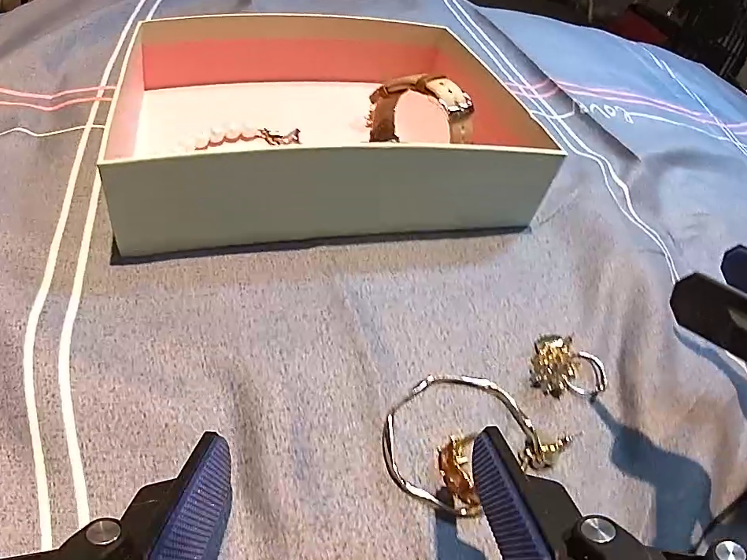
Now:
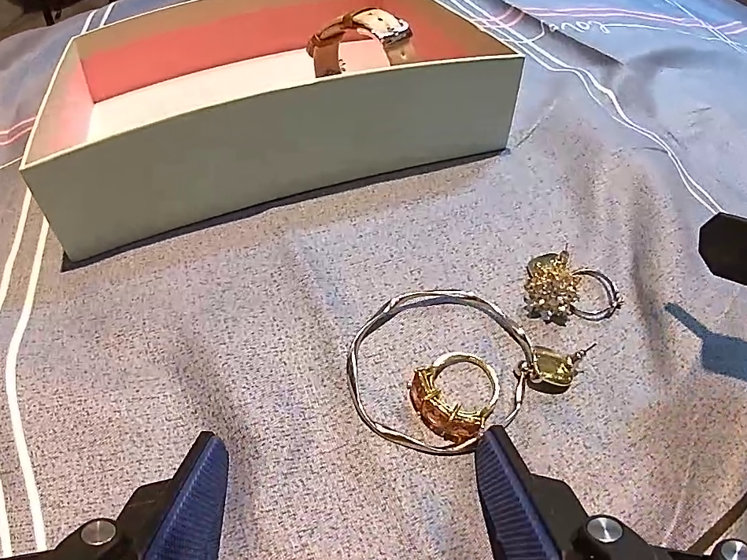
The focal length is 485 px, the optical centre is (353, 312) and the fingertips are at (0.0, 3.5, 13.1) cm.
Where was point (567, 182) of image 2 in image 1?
[577, 271]
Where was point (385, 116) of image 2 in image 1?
[434, 188]
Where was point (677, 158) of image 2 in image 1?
[672, 261]
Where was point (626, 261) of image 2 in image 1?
[616, 351]
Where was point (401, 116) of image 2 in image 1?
[448, 189]
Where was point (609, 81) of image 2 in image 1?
[626, 175]
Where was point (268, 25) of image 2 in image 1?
[325, 54]
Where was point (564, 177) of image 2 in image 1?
[575, 266]
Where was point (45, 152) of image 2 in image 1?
[114, 145]
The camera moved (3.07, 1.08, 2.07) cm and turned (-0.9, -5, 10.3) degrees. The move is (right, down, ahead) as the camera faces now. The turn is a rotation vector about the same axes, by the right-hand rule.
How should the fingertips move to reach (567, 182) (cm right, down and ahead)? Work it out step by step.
Same point in image 1: (577, 271)
Lens distortion: noticeable, but triangulation still works here
Corrected for the turn = (577, 271) rotated by (0.9, 5, -10.3) degrees = (619, 216)
Parallax in x = 619 - 567 = 52 px
Pixels from centre = 619 - 353 = 266 px
Depth = (focal length * move right - pixels from centre * move ahead) / parallax = (485 * 3.07 - 266 * 2.07) / 52 = (1488.95 - 550.62) / 52 = 938.33 / 52 = 18.0 cm
Right of the camera ≈ 8.8 cm
Down from the camera ≈ -5.4 cm
From the fingertips = (right, down, depth) - fingertips = (8.8, -5.4, 18.0) - (0.0, 3.5, 13.1) = (8.8, -8.9, 4.9) cm
Would the fingertips close on that exact spot? no
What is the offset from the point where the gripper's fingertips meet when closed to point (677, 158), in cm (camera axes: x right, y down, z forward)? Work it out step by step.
Same point in image 1: (672, 261)
Lens distortion: too large to triangulate
Estimated depth ≈ 20.4 cm
Right of the camera ≈ 17.1 cm
Down from the camera ≈ -8.1 cm
From the fingertips = (right, down, depth) - fingertips = (17.1, -8.1, 20.4) - (0.0, 3.5, 13.1) = (17.1, -11.6, 7.3) cm
Would the fingertips close on that exact spot? no
